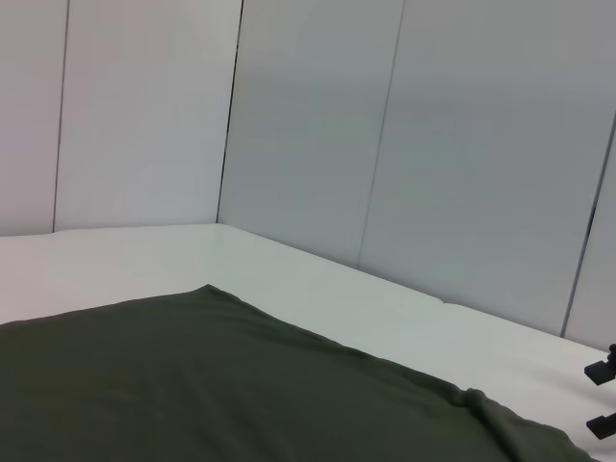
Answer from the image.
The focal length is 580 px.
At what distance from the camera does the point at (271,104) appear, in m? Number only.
1.242
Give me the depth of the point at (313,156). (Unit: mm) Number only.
1196
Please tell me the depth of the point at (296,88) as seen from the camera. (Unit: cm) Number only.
120.0
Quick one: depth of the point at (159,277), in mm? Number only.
893
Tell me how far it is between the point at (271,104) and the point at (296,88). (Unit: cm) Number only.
7.2
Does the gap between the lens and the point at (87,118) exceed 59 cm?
Yep
